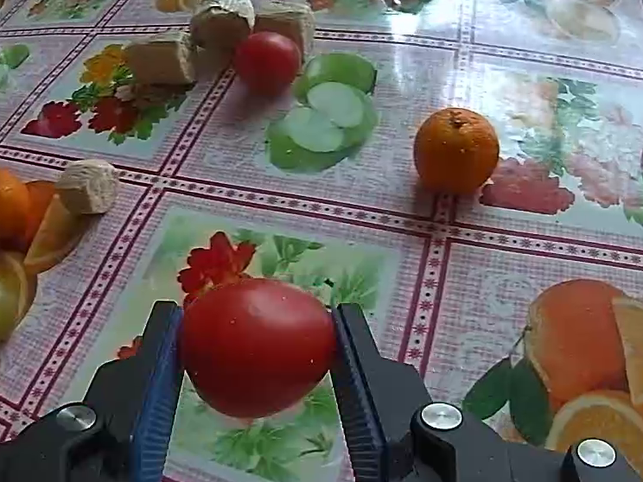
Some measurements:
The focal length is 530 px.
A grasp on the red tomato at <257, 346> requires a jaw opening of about 3 centimeters.
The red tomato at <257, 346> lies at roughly 10 centimeters from the camera.
